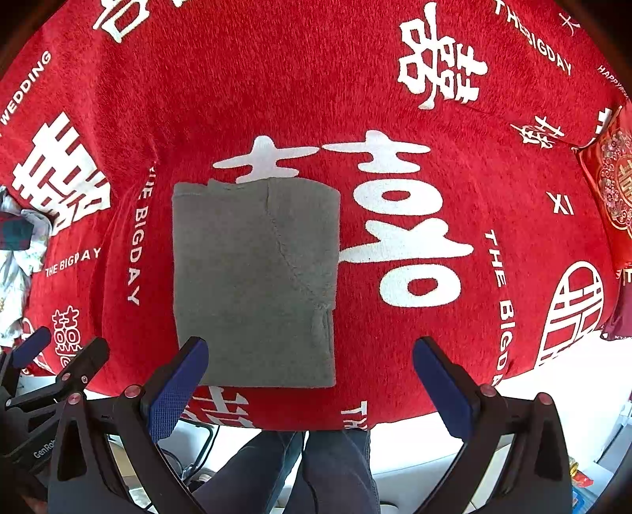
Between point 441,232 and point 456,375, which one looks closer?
point 456,375

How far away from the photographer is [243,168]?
0.36 meters

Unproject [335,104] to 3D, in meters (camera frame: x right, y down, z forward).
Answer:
(0.040, -0.258, 0.322)

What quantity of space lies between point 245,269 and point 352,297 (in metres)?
0.13

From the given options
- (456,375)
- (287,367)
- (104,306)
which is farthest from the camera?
(104,306)

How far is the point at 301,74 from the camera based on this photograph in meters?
0.26

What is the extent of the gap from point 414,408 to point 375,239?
249 mm

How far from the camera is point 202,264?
0.28 metres

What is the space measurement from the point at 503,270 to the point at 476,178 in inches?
6.67

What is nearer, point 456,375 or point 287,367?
point 456,375

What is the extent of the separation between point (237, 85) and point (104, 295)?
0.46 m

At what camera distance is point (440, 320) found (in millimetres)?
287

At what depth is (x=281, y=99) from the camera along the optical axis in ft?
0.99

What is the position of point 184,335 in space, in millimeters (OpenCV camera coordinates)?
(-158, 85, 273)

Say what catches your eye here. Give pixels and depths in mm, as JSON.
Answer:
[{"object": "grey garment", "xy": [253, 277], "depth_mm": 271}]

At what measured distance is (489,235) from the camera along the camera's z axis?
1.032 feet

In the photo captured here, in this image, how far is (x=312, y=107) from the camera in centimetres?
32.4

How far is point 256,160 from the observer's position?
1.191ft
